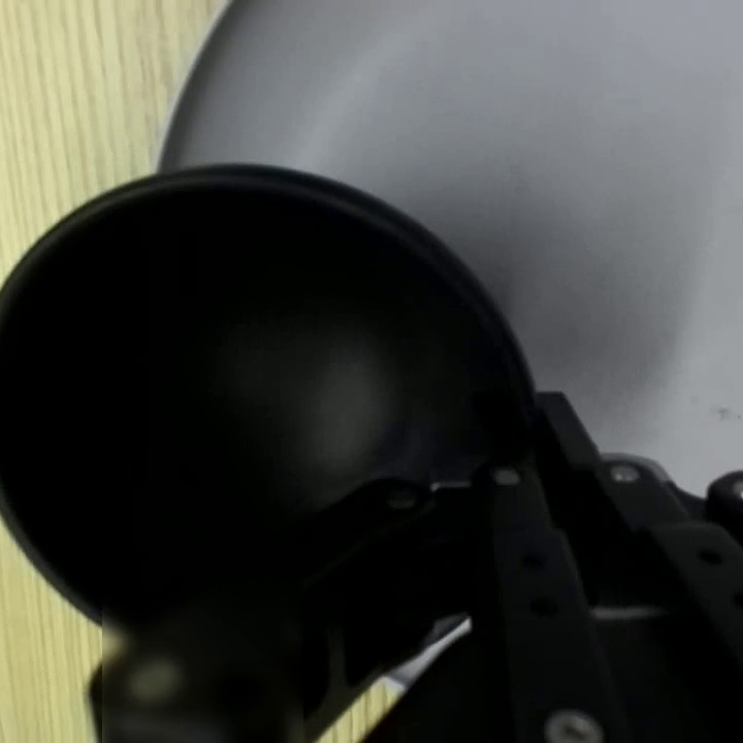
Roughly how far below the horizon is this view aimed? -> about 70°
